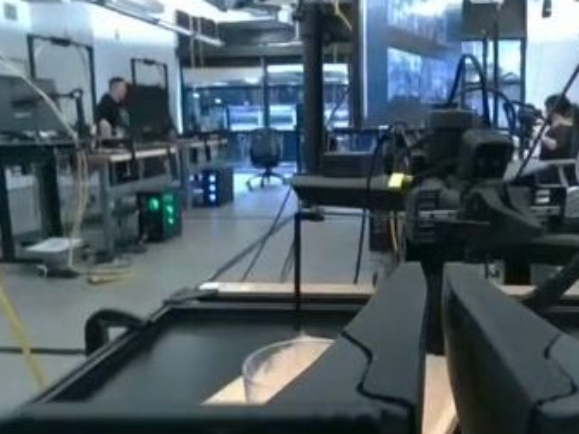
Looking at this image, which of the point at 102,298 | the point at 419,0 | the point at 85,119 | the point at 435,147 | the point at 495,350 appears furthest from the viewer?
the point at 85,119

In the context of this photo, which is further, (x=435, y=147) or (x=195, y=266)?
(x=195, y=266)

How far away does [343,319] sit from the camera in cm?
76.4

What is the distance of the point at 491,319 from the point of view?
0.076m

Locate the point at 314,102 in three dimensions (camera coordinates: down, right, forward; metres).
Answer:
(-0.273, 0.063, 1.326)

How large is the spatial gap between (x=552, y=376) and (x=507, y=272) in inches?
40.28

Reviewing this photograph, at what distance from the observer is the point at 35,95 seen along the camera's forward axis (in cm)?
516.7

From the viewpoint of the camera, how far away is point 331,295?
2.728ft

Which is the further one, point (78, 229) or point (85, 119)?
point (85, 119)

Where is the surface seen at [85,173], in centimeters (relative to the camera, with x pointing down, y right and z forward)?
(-38.5, -171.4, 511.9)

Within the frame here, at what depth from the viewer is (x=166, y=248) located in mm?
5186

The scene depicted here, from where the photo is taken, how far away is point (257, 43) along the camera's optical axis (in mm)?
6128

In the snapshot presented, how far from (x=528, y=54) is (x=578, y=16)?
60.1cm

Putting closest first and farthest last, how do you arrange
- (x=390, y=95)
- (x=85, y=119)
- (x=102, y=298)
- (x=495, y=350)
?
1. (x=495, y=350)
2. (x=390, y=95)
3. (x=102, y=298)
4. (x=85, y=119)

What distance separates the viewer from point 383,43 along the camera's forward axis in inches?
47.40

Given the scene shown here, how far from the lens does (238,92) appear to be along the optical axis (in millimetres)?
6152

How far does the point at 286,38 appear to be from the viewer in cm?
605.3

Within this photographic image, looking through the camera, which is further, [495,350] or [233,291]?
[233,291]

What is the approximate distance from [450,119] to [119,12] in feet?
20.106

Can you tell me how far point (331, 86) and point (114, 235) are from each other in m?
4.123

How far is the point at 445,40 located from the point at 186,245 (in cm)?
400.9

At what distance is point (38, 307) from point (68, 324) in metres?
0.464

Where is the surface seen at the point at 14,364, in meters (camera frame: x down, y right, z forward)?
(0.728, -1.339, 3.051)
